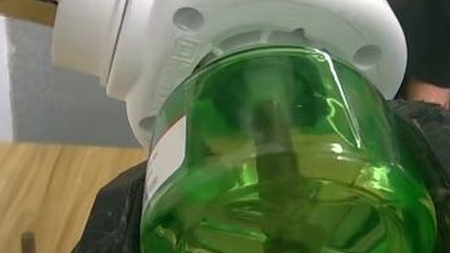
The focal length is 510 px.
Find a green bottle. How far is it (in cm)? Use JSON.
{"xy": [289, 221], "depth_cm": 7.0}
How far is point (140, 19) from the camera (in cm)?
8.8
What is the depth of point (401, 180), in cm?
6.7
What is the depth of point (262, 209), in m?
0.068
